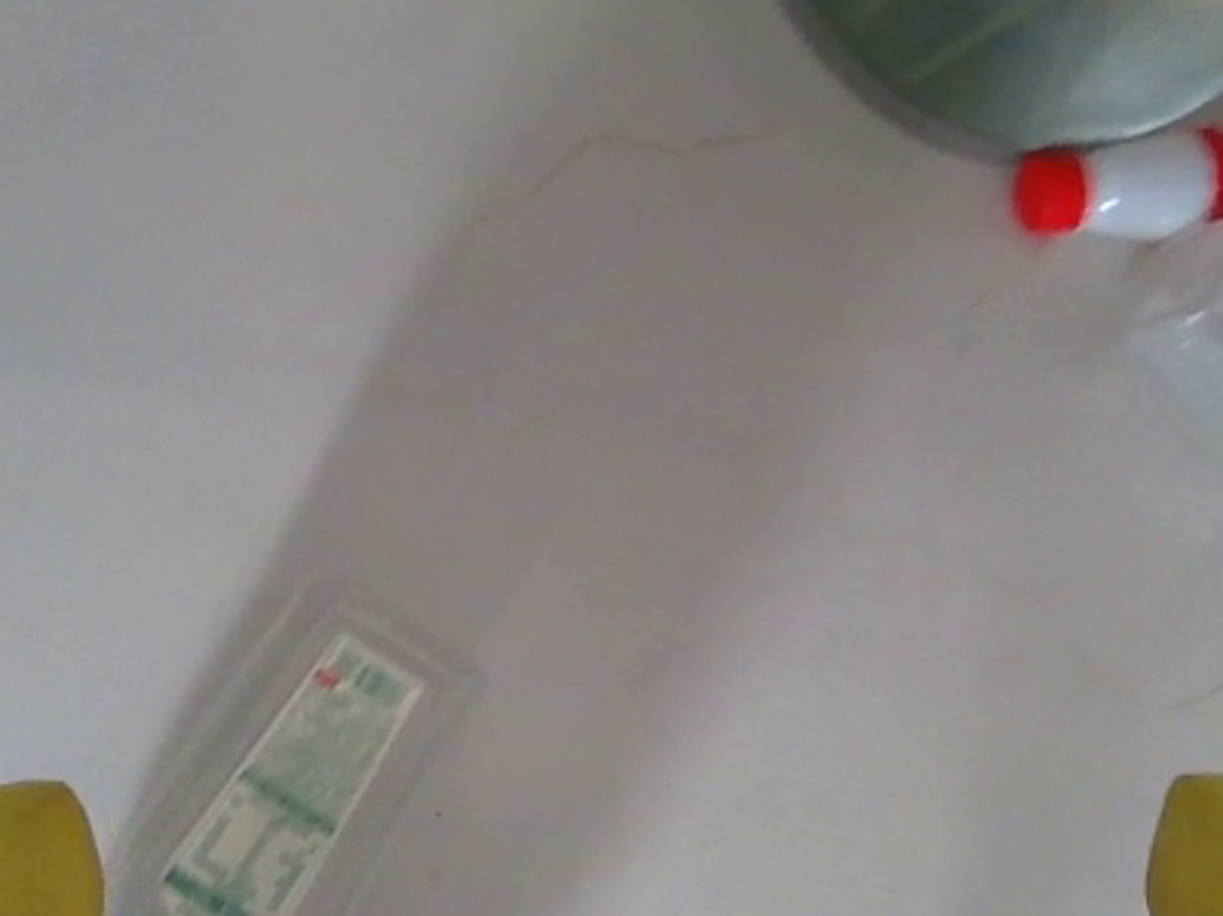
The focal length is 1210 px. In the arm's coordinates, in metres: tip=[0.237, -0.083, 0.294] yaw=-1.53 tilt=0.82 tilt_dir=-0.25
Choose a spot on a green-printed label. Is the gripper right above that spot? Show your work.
Green-printed label: at (237, 883)
Spot straight below the gripper: (365, 815)
Error right in the image ≈ -0.029 m
Error up in the image ≈ -0.016 m
Image right, in the arm's axes = (cos(yaw), sin(yaw)) = (cos(-1.53), sin(-1.53)) = (0.041, -0.999)
Image up, in the arm's axes = (-sin(yaw), cos(yaw)) = (0.999, 0.041)
Move = error right × image right + error up × image up = -0.029 × (0.041, -0.999) + (-0.016) × (0.999, 0.041) = (-0.017, 0.028) m
Goal = tip + move = (0.237, -0.083) + (-0.017, 0.028) = (0.220, -0.055) m
Length of the move = √((-0.017)² + 0.028²) = 0.033 m
Lined up (within 0.02 m)? 0.033 ≥ 0.02, so no
